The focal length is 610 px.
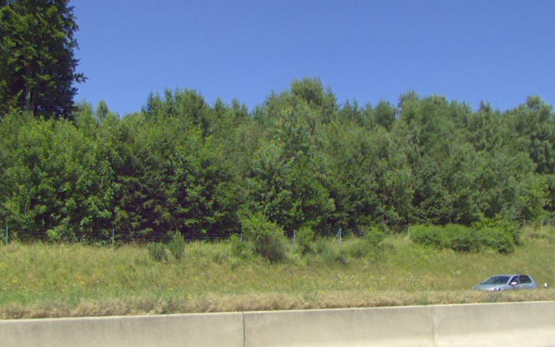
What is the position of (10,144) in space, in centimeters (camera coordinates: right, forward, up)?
(-1827, 3995, 207)

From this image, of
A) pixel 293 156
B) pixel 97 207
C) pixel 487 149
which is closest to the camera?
pixel 97 207

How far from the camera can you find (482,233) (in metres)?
58.2

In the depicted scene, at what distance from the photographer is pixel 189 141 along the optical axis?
47352mm

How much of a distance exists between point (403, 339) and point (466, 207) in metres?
60.0

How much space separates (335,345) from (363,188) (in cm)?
5007

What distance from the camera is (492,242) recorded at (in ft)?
192

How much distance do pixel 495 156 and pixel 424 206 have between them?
384 inches

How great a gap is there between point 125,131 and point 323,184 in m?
17.1

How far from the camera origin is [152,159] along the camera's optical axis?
42.3 metres

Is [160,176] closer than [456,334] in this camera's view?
No

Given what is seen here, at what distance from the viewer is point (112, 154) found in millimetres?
40235

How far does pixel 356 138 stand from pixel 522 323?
50.3 metres

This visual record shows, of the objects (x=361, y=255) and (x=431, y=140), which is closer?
(x=361, y=255)

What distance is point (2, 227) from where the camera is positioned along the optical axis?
113ft

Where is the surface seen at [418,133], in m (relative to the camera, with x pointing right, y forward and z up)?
(15.85, 75.12, 4.22)

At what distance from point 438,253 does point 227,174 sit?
18143 mm

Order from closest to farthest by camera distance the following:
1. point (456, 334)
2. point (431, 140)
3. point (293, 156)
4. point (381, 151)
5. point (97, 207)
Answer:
1. point (456, 334)
2. point (97, 207)
3. point (293, 156)
4. point (381, 151)
5. point (431, 140)

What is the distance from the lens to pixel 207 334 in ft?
22.9

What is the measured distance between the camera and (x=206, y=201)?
45.3 meters

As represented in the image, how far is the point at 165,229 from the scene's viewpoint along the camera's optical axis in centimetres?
4143

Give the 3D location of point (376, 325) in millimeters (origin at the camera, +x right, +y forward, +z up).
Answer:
(1388, 8843, -2086)
